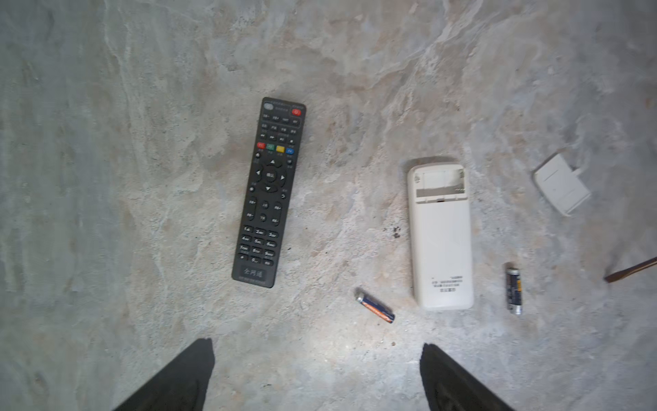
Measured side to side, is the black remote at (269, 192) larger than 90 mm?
Nope.
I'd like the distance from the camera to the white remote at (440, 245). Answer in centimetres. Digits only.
22.2
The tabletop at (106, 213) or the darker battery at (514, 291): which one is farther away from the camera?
tabletop
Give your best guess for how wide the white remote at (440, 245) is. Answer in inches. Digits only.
2.2
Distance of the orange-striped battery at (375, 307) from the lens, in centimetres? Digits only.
23.5
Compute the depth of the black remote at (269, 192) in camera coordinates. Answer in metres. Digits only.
0.231
